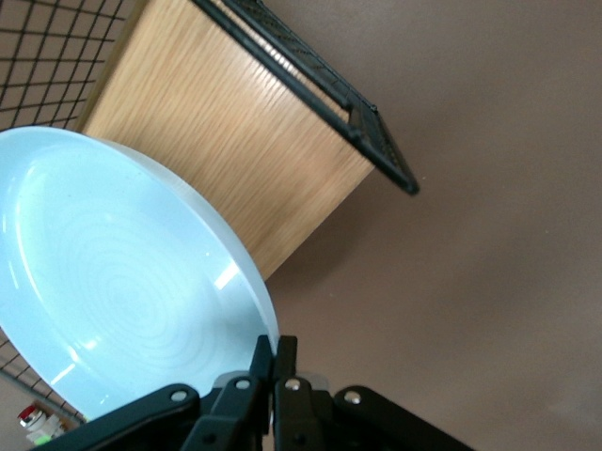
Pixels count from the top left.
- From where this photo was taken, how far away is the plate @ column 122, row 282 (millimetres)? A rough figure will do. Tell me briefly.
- 197 mm from the camera.
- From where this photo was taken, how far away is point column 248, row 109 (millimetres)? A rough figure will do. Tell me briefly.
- 204 mm from the camera.
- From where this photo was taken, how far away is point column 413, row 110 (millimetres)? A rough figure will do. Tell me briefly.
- 338 mm from the camera.
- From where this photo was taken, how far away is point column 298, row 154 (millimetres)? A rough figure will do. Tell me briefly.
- 212 mm from the camera.
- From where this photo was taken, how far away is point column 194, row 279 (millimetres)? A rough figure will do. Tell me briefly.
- 178 mm from the camera.
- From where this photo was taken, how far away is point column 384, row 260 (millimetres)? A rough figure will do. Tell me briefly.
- 403 mm from the camera.
